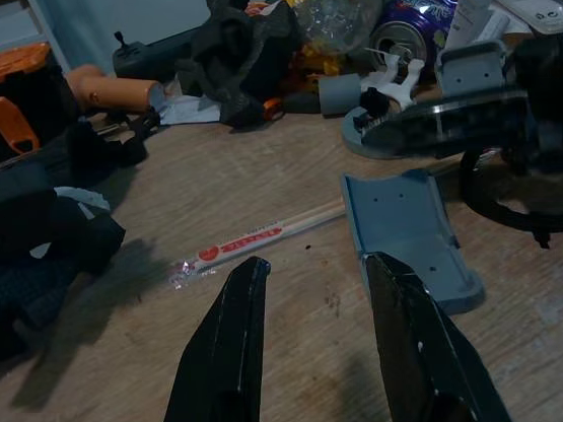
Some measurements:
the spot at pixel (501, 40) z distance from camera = 31.6 centimetres.
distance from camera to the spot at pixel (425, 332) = 7.5 centimetres.
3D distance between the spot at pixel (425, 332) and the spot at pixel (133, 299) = 18.0 centimetres.
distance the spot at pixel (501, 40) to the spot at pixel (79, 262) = 33.4 centimetres.
